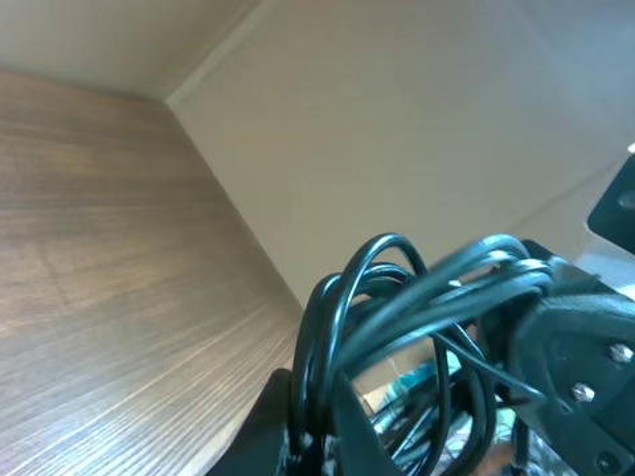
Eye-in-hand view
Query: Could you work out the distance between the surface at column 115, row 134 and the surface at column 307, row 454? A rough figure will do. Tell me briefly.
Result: About 32 inches, straight-line.
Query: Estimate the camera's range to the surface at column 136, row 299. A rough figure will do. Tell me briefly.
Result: It's about 23 inches away.
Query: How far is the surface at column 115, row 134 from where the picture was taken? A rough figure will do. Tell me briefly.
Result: I'd estimate 30 inches.
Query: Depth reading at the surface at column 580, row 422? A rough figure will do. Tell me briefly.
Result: That's 7 inches.
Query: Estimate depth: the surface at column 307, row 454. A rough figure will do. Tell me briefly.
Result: That's 3 inches.
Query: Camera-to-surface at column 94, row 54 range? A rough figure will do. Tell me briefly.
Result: Roughly 29 inches.
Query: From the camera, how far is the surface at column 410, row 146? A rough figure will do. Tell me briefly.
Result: Looks like 33 inches.
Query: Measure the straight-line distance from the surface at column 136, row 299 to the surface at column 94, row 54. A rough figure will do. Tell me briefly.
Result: It comes to 18 inches.
